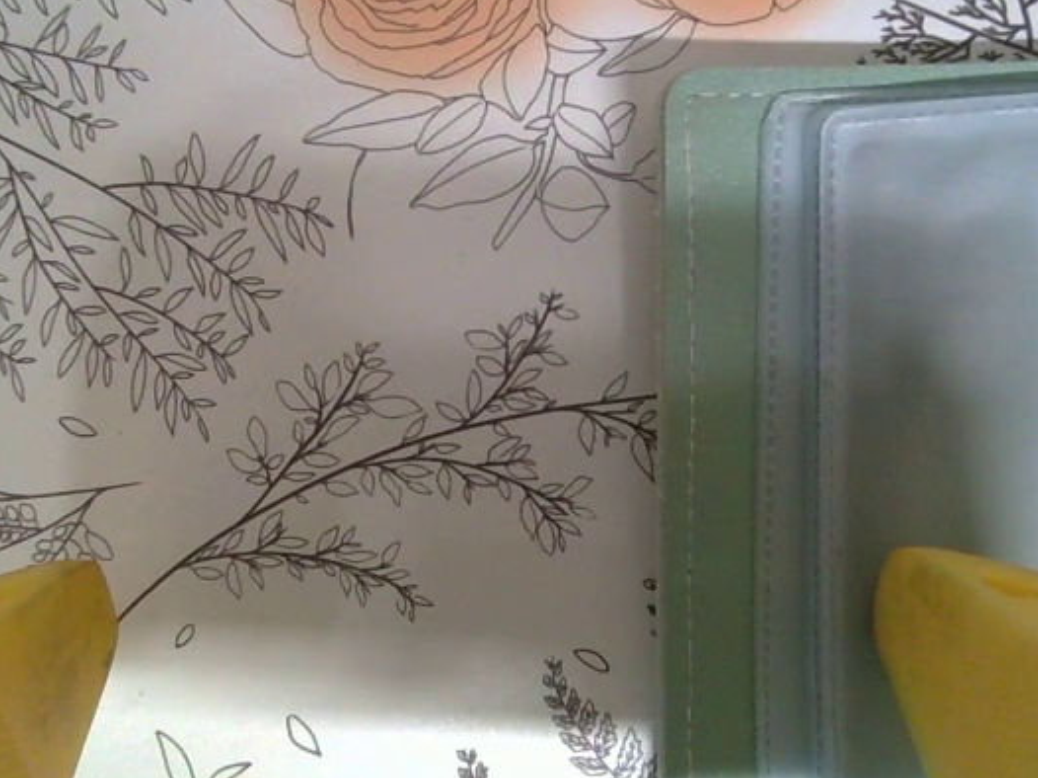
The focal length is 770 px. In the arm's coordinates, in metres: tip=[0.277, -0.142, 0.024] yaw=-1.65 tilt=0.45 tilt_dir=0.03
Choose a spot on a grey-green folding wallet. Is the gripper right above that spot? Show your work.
Grey-green folding wallet: pixel (885, 230)
Where the gripper would land: (495, 558)
Gap right in the picture ≈ 0.047 m
Gap up in the picture ≈ 0.043 m
Picture right, in the arm's axes = (cos(yaw), sin(yaw)) = (cos(-1.65), sin(-1.65)) = (-0.079, -0.997)
Picture up, in the arm's axes = (-sin(yaw), cos(yaw)) = (0.997, -0.079)
Move = gap right × picture right + gap up × picture up = 0.047 × (-0.079, -0.997) + 0.043 × (0.997, -0.079) = (0.039, -0.050) m
New position = tip + move = (0.277, -0.142) + (0.039, -0.050) = (0.316, -0.192) m
Distance to move = √(0.039² + (-0.050)²) = 0.063 m
Lined up (within 0.02 m)? 0.063 ≥ 0.02, so no
